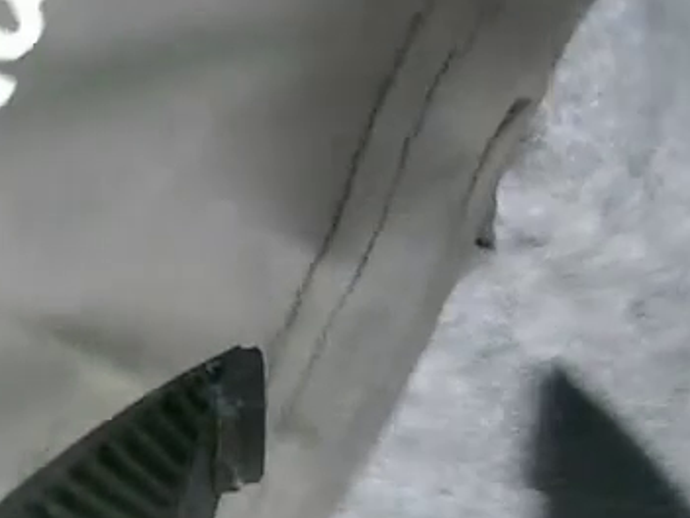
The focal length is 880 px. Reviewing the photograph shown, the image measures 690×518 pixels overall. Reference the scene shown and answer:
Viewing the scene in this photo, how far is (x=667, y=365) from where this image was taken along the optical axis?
18.6 cm

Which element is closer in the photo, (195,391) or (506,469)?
(195,391)

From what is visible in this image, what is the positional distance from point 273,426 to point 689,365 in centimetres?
8.9

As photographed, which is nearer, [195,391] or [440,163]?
[195,391]

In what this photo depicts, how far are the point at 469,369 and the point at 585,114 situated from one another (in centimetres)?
6.1

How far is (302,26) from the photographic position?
0.137 metres

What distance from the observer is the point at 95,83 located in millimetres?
142

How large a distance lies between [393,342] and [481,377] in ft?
0.069

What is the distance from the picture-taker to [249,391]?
125mm

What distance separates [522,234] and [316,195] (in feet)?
0.137

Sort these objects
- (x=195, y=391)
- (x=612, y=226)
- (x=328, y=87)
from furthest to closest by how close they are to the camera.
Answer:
(x=612, y=226), (x=328, y=87), (x=195, y=391)

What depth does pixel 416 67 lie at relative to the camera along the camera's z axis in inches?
5.55

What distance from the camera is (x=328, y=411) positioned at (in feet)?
0.638

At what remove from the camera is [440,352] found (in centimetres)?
18.5

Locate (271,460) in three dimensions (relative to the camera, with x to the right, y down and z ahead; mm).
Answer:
(-17, 46, 203)

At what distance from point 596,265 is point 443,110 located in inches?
1.94

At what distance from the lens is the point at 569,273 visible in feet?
0.567

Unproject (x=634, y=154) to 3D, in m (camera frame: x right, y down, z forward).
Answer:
(0.051, -0.019, 0.158)

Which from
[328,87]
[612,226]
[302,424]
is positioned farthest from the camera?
[302,424]

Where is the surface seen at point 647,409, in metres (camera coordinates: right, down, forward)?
(0.065, 0.032, 0.193)

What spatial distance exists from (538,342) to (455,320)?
1.8cm

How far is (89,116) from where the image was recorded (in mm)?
145

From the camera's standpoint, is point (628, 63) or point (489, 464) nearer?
point (628, 63)
